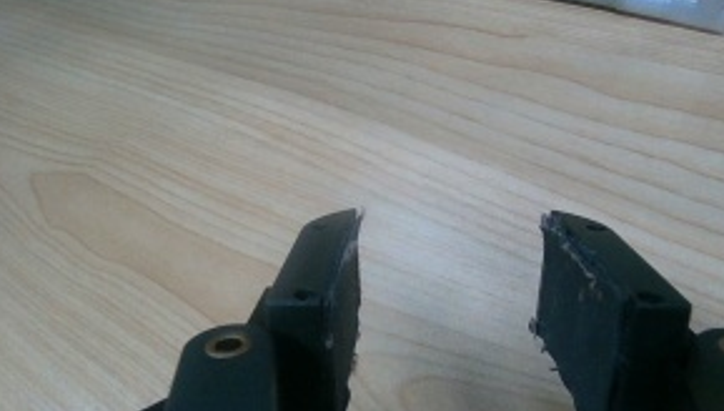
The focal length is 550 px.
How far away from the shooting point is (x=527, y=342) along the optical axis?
0.130 metres

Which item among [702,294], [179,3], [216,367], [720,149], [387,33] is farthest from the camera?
[179,3]

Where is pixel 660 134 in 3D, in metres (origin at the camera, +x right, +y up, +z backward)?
(0.088, 0.021, -0.155)

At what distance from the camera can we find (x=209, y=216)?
18.2cm

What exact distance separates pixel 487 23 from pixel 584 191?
0.277 ft

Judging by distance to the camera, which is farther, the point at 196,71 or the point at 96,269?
the point at 196,71

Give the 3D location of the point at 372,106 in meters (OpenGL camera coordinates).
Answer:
(0.004, 0.034, -0.193)

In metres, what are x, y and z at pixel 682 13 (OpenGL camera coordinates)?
(0.105, 0.063, -0.173)

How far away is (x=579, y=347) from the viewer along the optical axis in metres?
0.084

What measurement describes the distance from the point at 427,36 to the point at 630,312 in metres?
0.159

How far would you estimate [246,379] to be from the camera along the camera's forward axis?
2.60 inches

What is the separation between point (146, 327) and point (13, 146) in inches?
4.78

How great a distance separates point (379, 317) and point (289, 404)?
0.067 meters

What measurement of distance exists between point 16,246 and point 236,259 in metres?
0.087

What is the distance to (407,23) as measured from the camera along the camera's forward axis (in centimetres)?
21.5

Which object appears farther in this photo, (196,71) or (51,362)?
(196,71)

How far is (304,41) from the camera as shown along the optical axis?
225 mm

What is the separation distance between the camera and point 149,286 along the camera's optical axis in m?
0.171

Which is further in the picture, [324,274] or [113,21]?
[113,21]

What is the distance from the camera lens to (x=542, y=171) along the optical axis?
6.23 inches

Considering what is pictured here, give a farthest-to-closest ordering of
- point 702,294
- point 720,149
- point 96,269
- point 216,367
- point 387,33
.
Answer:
point 387,33
point 96,269
point 720,149
point 702,294
point 216,367

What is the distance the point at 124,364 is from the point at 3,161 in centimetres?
12.2

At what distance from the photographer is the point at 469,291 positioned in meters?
0.142
